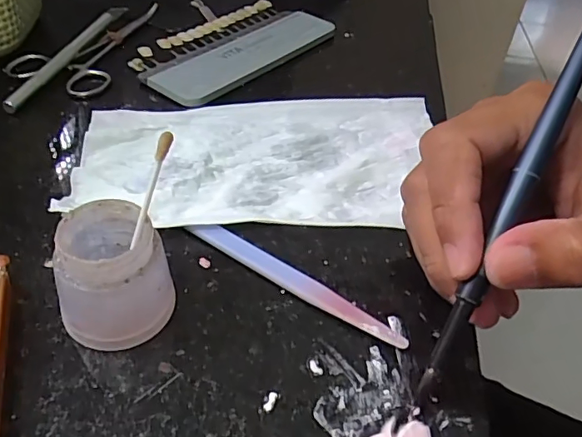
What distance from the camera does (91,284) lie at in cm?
16.1

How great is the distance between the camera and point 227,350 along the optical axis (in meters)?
0.18

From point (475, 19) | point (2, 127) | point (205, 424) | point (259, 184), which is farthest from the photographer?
point (475, 19)

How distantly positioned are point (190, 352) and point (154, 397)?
0.064 ft

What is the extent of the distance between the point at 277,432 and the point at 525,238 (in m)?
0.10

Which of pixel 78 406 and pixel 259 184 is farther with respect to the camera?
pixel 259 184

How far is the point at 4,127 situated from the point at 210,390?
193 mm

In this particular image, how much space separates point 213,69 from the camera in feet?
1.04

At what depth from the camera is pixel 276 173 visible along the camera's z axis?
25.4 centimetres

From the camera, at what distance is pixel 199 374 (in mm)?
175

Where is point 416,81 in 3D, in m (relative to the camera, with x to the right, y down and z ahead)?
(0.082, -0.090, 0.340)

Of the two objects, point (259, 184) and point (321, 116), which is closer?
point (259, 184)

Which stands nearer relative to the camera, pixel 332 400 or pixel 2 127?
pixel 332 400

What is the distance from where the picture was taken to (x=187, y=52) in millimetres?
331

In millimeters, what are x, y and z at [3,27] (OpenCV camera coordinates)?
(-176, -117, 303)

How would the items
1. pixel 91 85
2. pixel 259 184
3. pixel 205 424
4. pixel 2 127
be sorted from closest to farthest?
pixel 205 424 < pixel 259 184 < pixel 2 127 < pixel 91 85

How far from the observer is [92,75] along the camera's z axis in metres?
0.31

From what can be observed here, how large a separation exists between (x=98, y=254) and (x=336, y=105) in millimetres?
164

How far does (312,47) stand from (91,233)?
0.763ft

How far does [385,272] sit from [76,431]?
0.13m

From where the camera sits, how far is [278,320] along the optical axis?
0.19m

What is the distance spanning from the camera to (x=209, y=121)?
0.28m

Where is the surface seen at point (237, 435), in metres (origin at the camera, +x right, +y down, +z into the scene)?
(-0.017, 0.067, 0.162)
